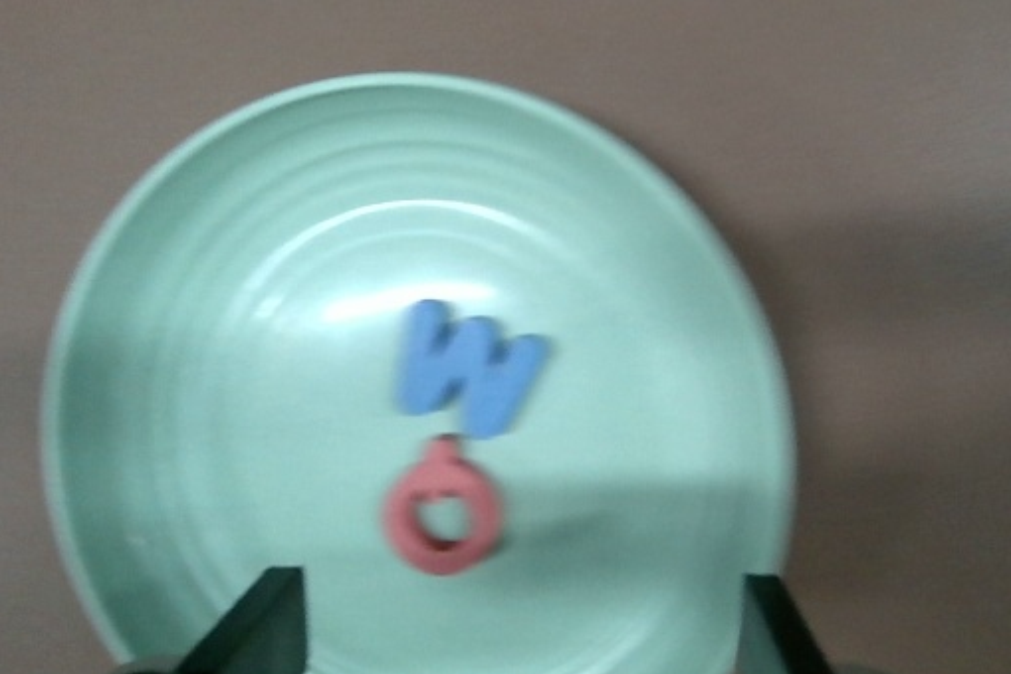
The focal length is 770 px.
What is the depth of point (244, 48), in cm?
22.2
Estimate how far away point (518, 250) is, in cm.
21.0
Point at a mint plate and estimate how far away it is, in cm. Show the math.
Location: (173, 278)
Edge pixels: (42, 432), (791, 432)
Size in the image = 791 - 42 = 749 px
True size ≈ 20.0 cm
Depth = focal length · true size / size in the image = 770 · 20.0 / 749 = 20.6 cm
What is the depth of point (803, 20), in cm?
20.3
